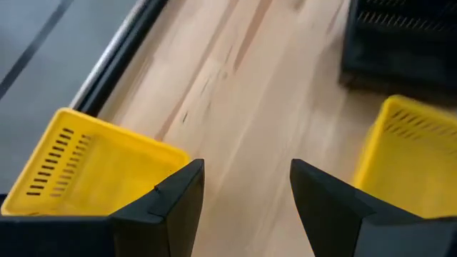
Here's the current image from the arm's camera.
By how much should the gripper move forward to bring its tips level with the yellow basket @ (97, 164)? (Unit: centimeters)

~15.0 cm

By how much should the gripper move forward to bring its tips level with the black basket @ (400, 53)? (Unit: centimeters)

~20.0 cm

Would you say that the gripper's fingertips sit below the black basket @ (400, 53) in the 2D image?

Yes

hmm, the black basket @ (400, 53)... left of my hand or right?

Right

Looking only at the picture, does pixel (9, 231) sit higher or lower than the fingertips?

Lower

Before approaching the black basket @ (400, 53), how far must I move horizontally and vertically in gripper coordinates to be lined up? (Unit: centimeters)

Right by 19.8 cm; up by 4.9 cm

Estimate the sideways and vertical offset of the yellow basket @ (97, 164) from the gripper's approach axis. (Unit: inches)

Left by 6.8 in; down by 3.1 in

